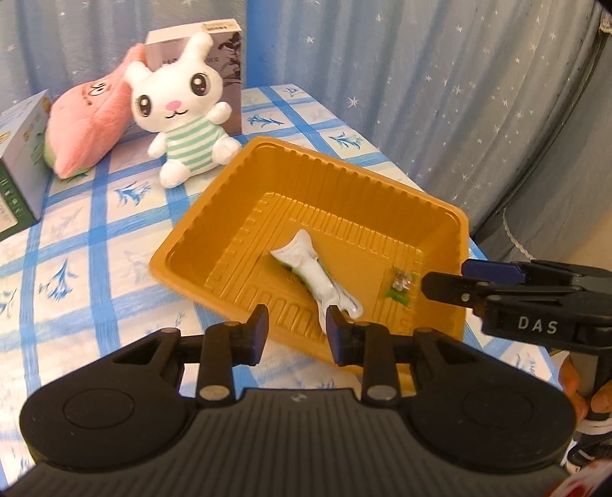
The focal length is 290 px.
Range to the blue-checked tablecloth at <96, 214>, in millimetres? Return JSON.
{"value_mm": 314}

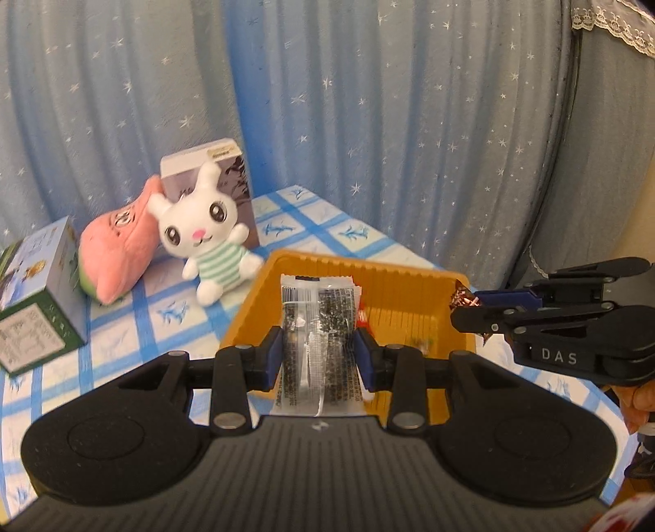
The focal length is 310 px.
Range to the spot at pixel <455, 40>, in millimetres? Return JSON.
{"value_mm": 642}

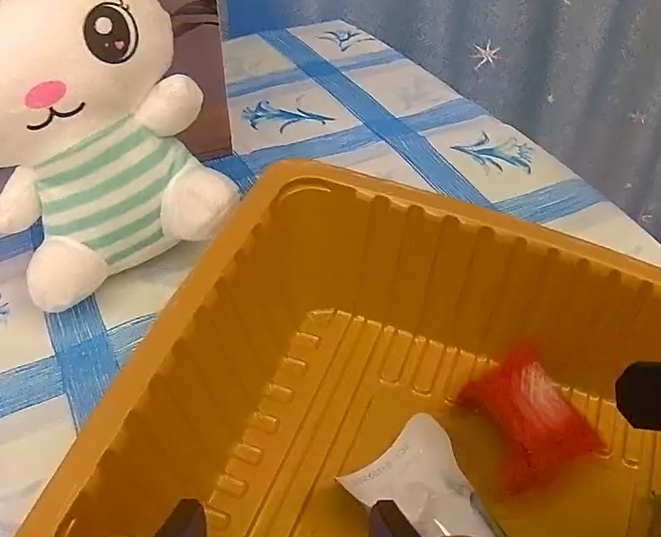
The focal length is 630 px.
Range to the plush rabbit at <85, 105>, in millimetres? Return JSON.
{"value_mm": 262}

